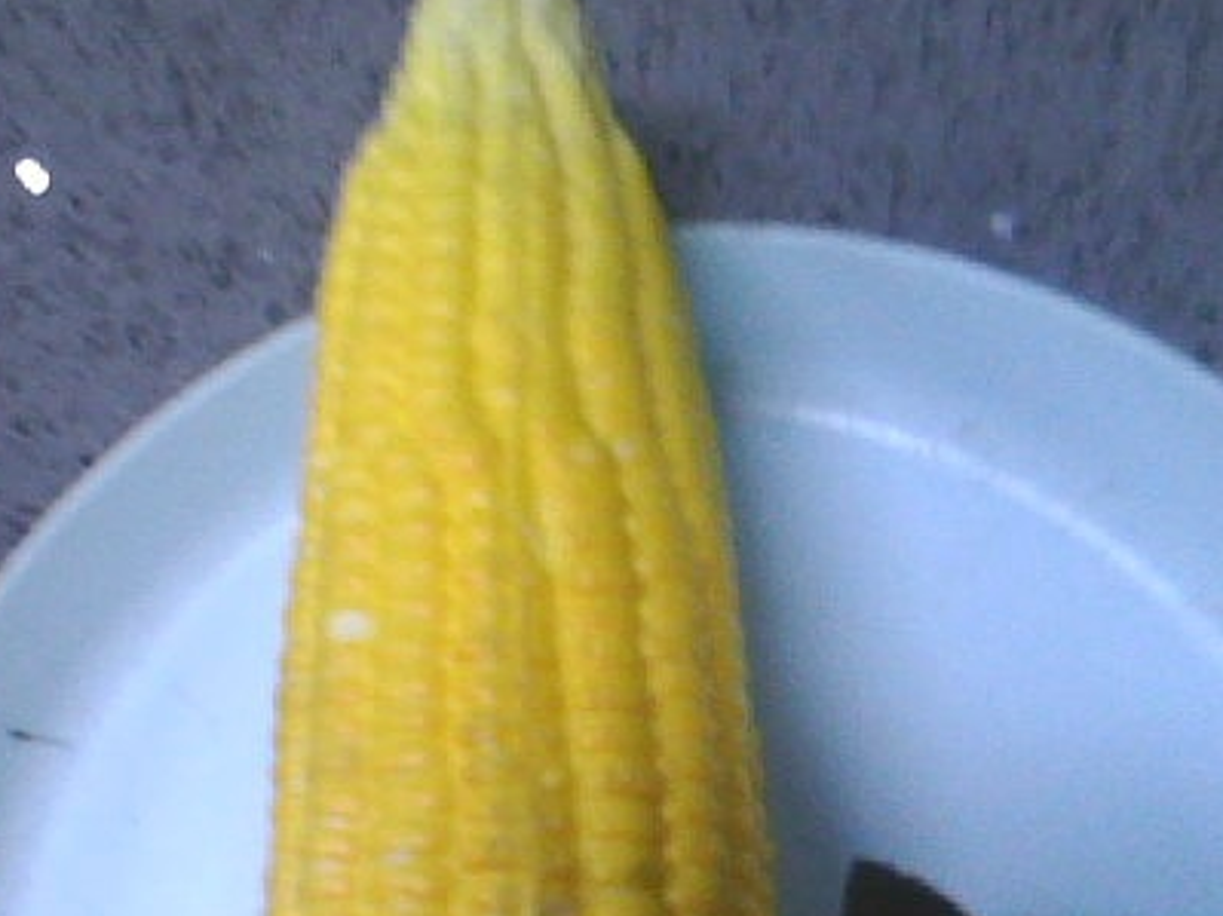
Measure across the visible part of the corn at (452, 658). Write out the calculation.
Real size ~ 4.4 cm
Opposite edges: (286, 658), (740, 658)
Apparent size = 740 - 286 = 454 px
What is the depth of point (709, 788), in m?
0.138
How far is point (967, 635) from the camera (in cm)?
17.5
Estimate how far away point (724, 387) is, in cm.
19.1
